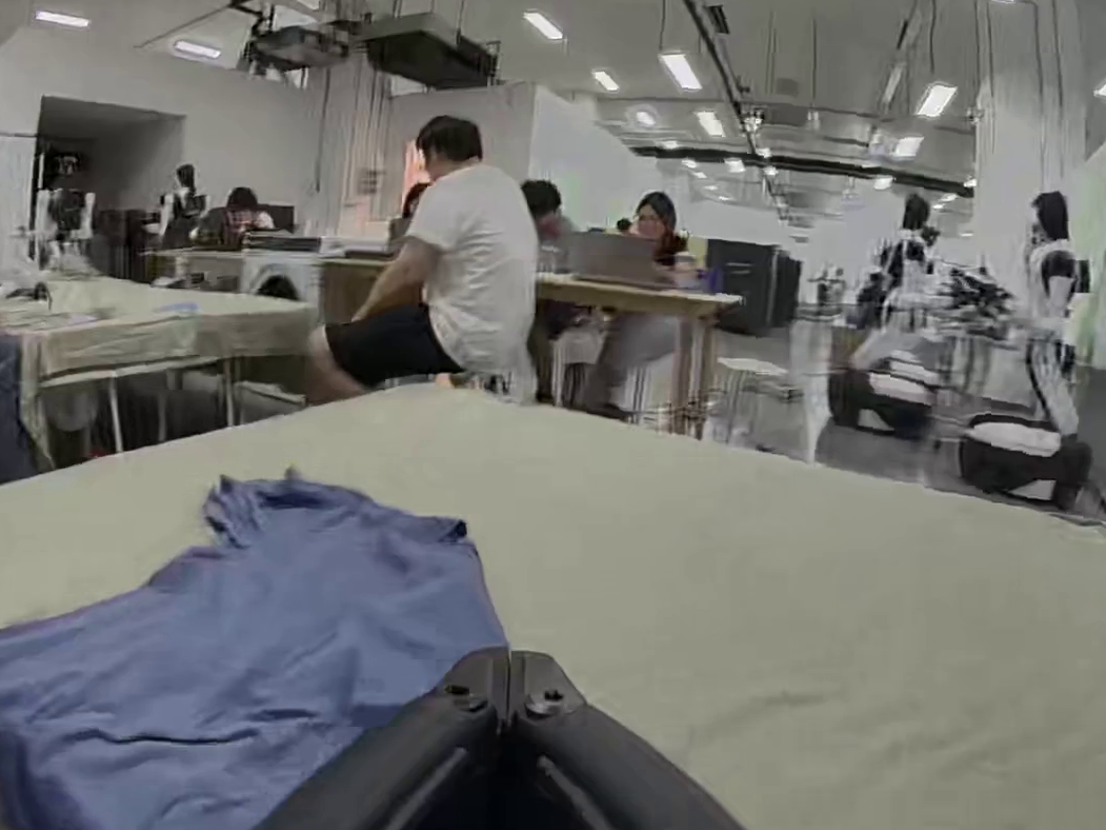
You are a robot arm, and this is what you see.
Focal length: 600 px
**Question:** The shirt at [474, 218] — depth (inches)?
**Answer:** Approximately 68.5in.

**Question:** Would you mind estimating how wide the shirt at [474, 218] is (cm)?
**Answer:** Approximately 35.9cm.

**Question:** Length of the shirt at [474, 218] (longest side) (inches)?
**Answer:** Approximately 25.1in.

